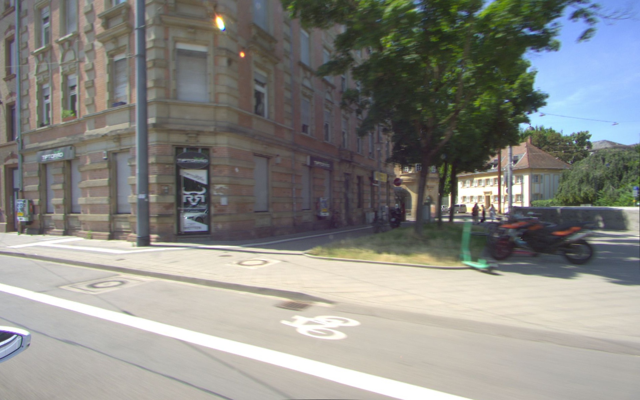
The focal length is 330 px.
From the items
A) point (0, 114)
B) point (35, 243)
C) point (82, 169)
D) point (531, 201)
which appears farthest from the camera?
point (531, 201)

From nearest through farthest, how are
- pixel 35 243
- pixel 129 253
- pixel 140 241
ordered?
pixel 129 253
pixel 140 241
pixel 35 243

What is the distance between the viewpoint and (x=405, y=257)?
8.50 metres

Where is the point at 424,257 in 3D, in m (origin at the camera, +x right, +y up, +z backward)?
(2.74, -1.29, -8.57)

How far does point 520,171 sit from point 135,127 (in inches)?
2426

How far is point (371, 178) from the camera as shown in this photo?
1082 inches

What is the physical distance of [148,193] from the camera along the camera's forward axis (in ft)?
35.3

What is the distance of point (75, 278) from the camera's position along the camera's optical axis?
272 inches

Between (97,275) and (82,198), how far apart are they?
347 inches

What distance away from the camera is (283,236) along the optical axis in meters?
14.8

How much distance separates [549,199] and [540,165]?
19.4 feet

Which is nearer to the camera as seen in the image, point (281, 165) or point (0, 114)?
point (281, 165)

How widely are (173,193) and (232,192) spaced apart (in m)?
2.08

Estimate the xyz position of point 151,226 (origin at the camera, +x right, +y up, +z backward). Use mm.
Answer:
(-6070, -720, -11761)

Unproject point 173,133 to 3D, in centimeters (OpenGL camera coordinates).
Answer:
(-527, 252, -1174)

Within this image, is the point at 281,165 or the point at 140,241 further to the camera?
the point at 281,165

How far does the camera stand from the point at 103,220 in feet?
43.1

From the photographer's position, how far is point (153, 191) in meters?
11.7

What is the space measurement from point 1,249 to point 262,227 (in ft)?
29.0

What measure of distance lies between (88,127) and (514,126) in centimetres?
2212

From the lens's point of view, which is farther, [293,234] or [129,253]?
[293,234]

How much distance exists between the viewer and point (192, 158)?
11.9 m

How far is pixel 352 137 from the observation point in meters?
23.5
